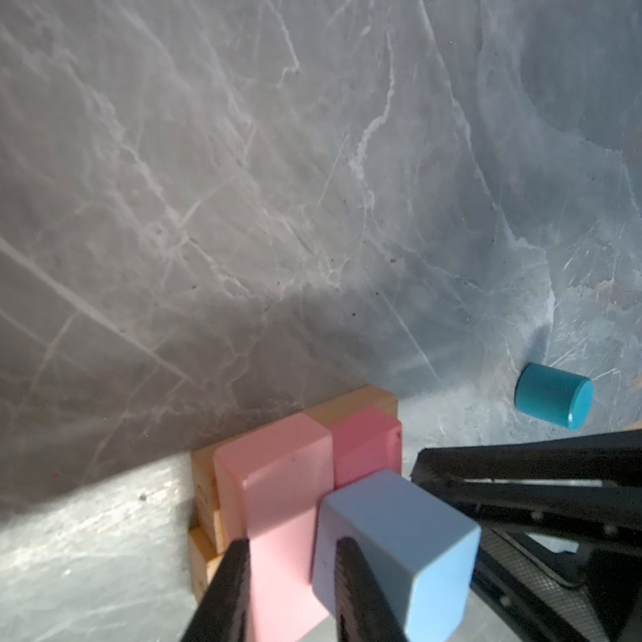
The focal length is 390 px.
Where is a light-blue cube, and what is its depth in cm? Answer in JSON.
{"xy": [418, 540], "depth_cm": 9.3}
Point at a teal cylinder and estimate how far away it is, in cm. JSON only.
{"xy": [552, 391], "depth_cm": 22.1}
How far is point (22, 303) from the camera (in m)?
0.083
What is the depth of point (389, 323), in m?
0.154
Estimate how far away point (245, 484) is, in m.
0.092
